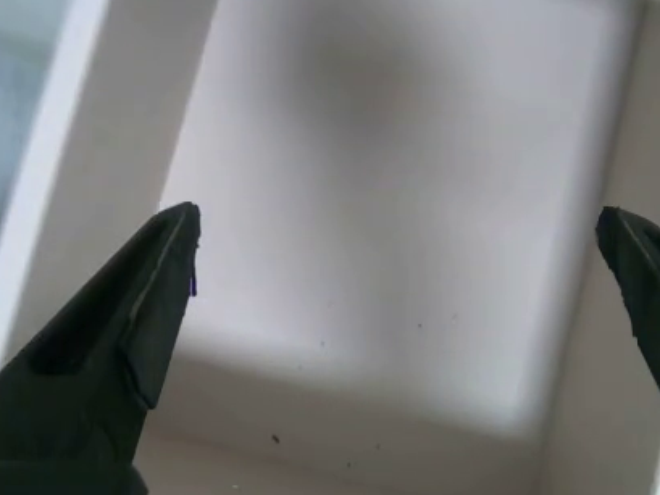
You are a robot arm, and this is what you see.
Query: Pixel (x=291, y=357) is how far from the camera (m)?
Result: approx. 0.399 metres
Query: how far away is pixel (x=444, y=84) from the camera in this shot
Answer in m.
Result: approx. 0.414 metres
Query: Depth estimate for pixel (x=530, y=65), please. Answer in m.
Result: approx. 0.406 metres
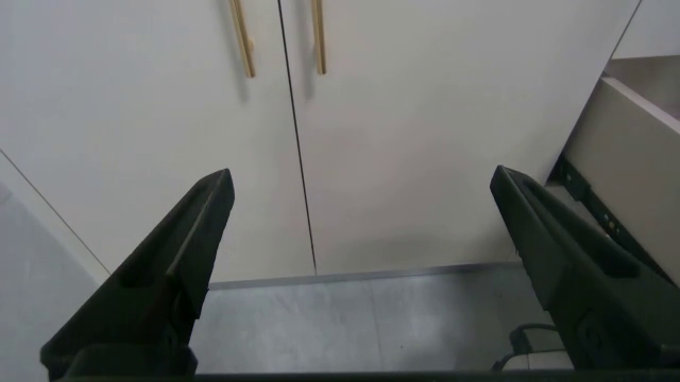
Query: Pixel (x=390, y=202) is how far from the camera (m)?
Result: approx. 0.585 metres
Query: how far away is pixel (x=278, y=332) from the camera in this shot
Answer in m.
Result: approx. 0.754 metres
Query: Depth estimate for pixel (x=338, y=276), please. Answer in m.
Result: approx. 0.824 metres
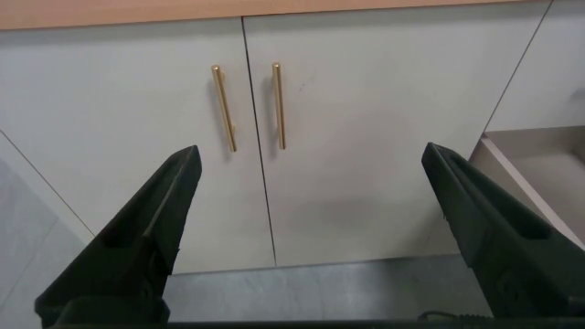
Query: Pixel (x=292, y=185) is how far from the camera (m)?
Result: approx. 0.591 metres
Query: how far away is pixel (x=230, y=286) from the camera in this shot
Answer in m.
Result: approx. 0.904 metres
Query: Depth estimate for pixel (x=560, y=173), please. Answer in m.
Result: approx. 0.721 metres
